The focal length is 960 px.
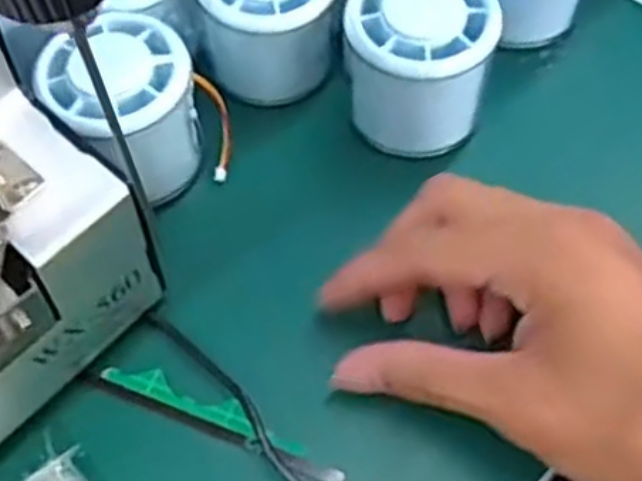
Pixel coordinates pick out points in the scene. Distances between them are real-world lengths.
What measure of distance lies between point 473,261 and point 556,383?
4.5 cm

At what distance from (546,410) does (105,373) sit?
0.16 m

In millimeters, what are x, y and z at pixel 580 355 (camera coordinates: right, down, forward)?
(76, 34, 287)

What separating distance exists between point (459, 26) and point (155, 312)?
155 mm

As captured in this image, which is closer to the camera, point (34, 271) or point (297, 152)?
point (34, 271)

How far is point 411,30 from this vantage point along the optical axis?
353mm

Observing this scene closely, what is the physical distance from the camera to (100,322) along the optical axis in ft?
1.09

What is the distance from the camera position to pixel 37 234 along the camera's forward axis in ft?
0.94

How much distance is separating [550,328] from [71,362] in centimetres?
16.3

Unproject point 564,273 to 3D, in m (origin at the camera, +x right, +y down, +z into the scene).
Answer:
(0.073, 0.010, 0.291)

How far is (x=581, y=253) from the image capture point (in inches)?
11.63

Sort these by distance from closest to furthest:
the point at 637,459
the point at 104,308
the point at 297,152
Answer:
the point at 637,459 < the point at 104,308 < the point at 297,152

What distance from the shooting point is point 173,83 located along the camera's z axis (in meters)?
0.35

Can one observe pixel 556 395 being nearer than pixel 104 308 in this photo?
Yes

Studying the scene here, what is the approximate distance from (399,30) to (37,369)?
176mm

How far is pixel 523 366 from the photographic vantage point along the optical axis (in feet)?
0.99

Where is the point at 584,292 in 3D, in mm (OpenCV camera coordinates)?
(77, 15, 287)

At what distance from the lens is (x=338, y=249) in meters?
0.40

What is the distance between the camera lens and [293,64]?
385 mm

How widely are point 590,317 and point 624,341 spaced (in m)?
0.01

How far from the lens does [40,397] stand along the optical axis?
1.083ft

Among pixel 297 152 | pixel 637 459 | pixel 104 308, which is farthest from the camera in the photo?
pixel 297 152
